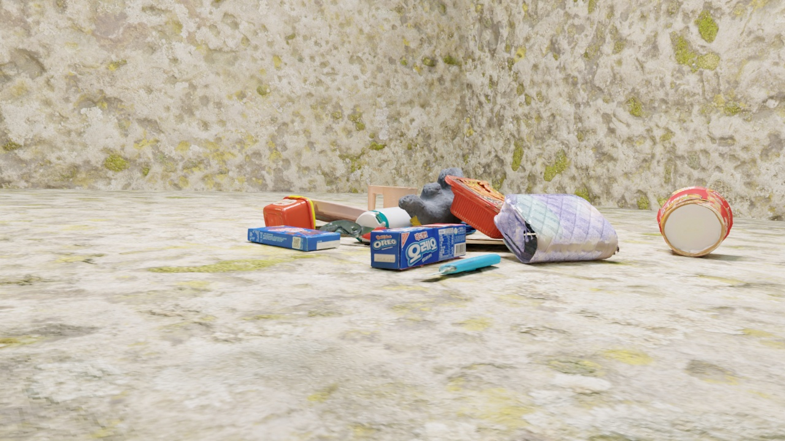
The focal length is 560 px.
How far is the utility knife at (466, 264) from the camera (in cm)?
80.3
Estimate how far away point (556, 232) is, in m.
0.941
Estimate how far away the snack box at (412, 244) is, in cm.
88.0
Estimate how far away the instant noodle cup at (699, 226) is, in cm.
111.9
